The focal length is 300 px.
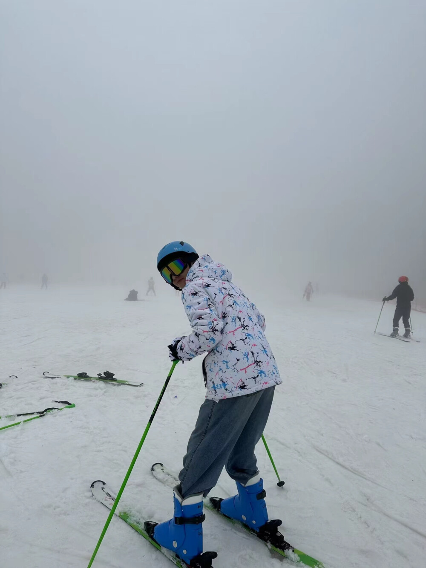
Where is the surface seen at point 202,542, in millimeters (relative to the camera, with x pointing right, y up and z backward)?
(-79, -2027, -2377)

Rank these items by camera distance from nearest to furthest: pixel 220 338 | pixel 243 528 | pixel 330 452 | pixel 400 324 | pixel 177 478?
pixel 220 338 → pixel 243 528 → pixel 177 478 → pixel 330 452 → pixel 400 324

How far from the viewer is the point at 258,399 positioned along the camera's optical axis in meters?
2.15

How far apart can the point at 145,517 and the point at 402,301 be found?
11721mm

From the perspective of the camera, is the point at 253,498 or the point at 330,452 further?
the point at 330,452

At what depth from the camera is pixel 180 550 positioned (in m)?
2.07

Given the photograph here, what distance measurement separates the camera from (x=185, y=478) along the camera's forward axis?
81.5 inches

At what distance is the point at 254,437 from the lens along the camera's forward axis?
2295mm

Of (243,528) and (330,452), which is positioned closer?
(243,528)

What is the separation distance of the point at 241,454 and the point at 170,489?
1.18m

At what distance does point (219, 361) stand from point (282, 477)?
2110 mm

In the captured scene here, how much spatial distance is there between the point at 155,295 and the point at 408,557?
94.4 feet

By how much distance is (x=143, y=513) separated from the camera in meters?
2.65

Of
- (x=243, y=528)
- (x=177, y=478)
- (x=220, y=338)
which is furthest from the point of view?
(x=177, y=478)

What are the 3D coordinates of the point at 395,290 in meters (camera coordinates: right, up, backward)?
(6.98, -0.26, -11.55)

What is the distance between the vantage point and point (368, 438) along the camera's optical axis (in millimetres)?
4258

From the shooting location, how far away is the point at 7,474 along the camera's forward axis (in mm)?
3021

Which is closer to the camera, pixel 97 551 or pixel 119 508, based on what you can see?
pixel 97 551

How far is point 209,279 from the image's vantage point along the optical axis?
2186 mm

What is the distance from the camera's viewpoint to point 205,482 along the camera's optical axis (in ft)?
6.73

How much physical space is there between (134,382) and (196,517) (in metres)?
4.22

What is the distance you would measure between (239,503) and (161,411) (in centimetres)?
254

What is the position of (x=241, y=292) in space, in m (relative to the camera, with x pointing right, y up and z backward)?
(0.22, -0.07, -2.36)
